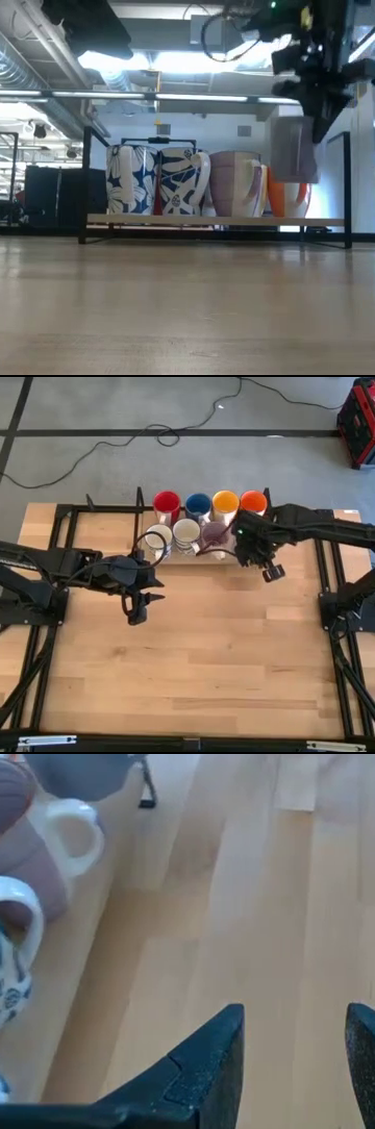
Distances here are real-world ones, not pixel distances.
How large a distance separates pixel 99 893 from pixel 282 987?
173mm

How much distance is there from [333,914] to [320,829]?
107 millimetres

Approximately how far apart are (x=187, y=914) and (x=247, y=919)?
2.24 inches

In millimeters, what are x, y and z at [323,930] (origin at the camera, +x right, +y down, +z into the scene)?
(122, -9, 362)

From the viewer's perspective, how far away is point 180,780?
1.611 feet

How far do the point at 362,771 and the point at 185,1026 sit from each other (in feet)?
1.158

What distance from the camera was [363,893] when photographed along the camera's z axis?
37.5 cm

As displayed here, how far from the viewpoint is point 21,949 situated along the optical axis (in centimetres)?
30.1

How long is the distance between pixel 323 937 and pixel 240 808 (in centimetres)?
18.1

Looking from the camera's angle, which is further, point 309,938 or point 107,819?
point 107,819

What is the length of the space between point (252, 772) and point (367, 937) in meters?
0.248

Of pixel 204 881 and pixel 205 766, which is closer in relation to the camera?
pixel 204 881

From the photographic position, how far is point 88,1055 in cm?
34.3

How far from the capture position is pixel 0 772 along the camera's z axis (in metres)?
0.305

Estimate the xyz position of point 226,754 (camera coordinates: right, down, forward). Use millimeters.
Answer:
(48, -225, 503)

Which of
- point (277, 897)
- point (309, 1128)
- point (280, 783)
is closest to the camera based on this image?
point (309, 1128)

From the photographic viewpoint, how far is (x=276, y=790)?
1.511 ft

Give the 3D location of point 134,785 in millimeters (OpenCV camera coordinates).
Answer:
(-51, -155, 430)

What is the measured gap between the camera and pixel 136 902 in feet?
1.350

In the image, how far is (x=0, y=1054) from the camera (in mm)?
307

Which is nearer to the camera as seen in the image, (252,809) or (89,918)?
(89,918)

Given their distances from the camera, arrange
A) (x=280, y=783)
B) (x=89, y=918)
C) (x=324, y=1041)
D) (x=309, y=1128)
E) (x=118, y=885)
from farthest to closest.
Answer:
(x=280, y=783), (x=118, y=885), (x=89, y=918), (x=324, y=1041), (x=309, y=1128)

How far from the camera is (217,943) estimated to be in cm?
37.5
